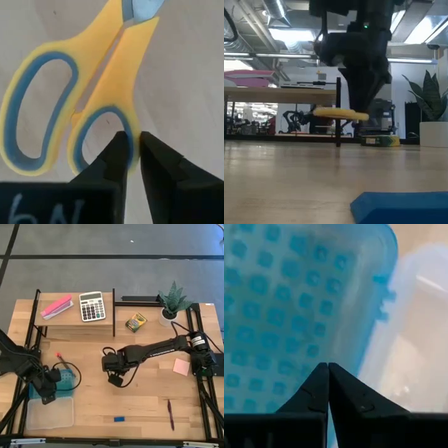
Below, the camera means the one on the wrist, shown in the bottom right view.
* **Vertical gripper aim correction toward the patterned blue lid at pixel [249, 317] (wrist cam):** up
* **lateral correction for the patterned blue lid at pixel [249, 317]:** left
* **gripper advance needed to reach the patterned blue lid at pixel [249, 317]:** 3.6 cm
